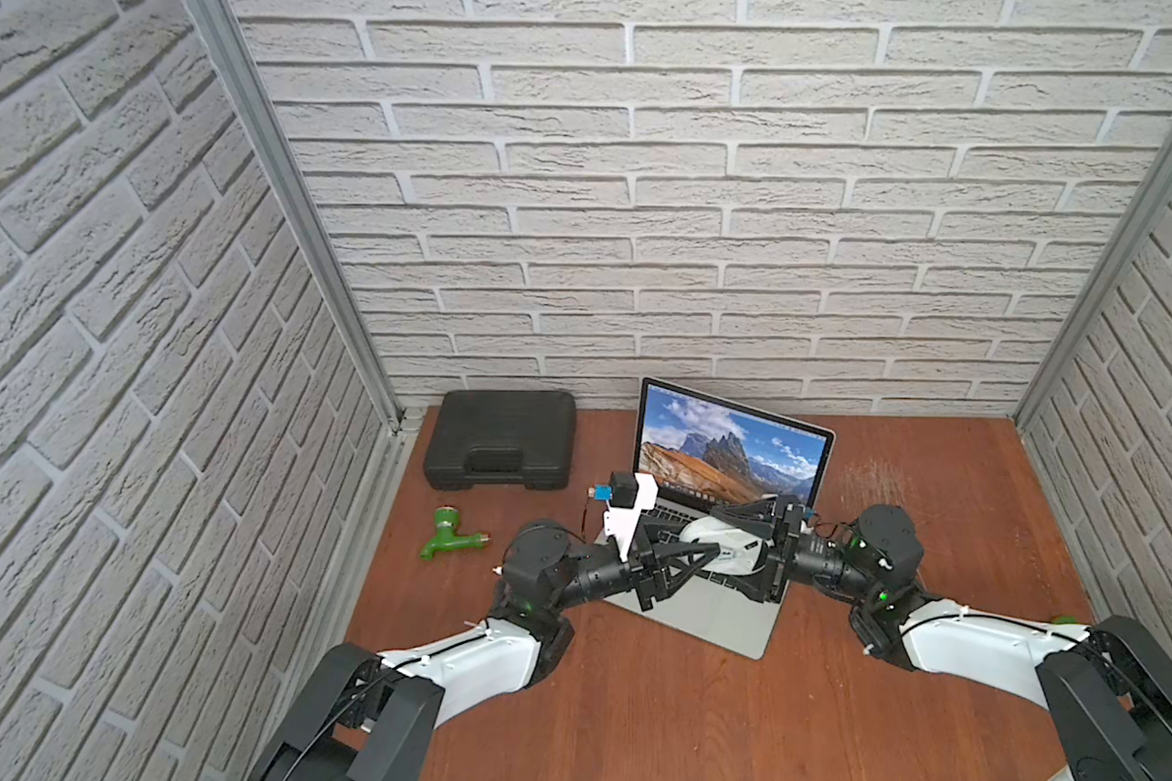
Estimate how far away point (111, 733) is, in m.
0.649
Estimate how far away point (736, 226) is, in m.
0.980
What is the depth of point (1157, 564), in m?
0.922
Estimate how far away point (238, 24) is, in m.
0.779
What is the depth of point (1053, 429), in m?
1.188
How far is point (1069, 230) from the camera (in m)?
0.979
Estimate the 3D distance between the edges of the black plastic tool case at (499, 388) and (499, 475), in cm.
17.5
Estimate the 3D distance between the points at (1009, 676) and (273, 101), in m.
1.064
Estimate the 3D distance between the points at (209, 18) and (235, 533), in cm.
59.6
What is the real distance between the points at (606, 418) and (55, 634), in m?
0.807
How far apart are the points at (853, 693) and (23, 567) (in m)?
0.892
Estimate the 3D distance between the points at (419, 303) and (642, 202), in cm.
41.0
